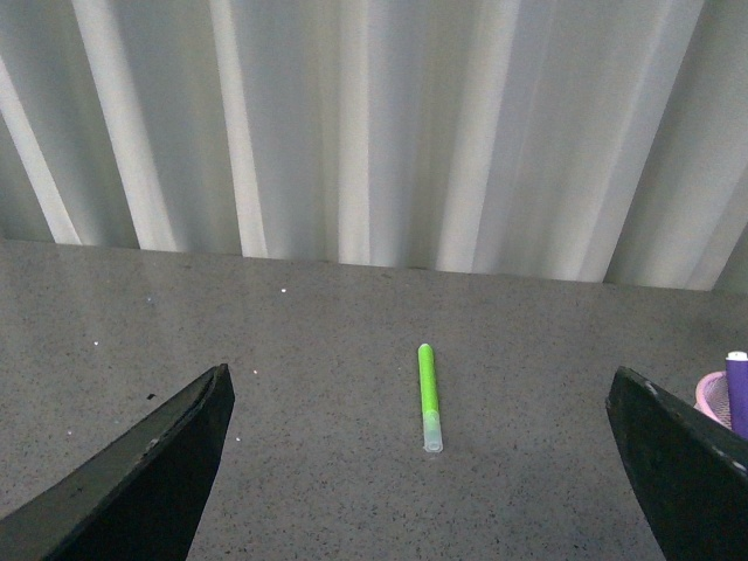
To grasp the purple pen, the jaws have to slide right.
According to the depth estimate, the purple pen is 14 inches from the camera.
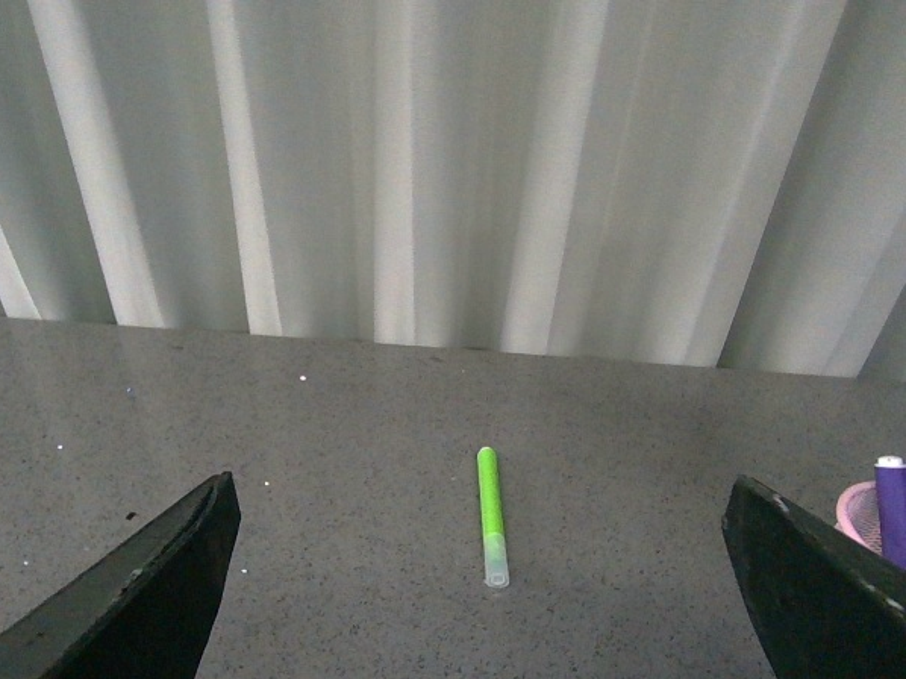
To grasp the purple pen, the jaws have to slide right.
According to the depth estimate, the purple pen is 14 inches from the camera.
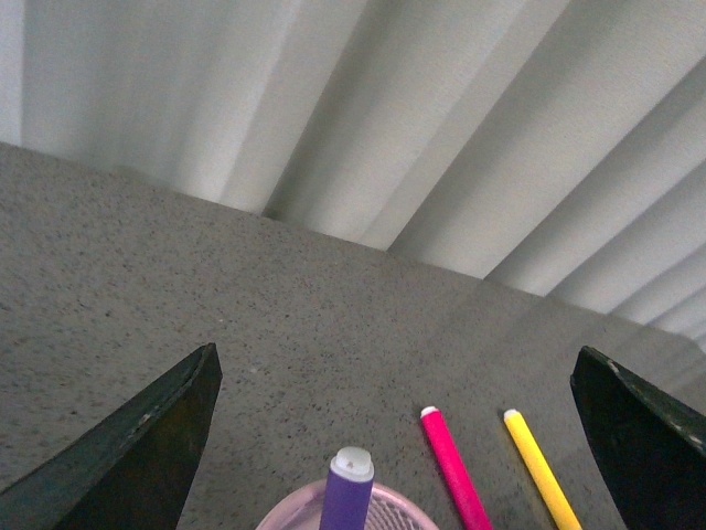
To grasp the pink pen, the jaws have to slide right.
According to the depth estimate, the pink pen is 12 inches from the camera.
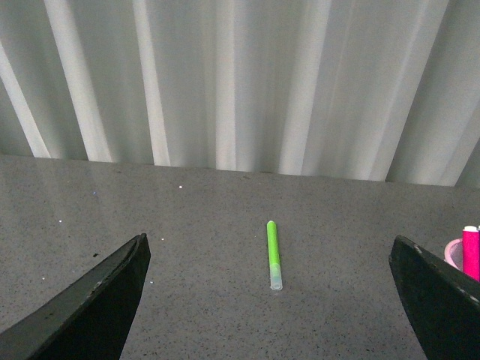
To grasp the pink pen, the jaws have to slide right.
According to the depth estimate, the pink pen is 14 inches from the camera.
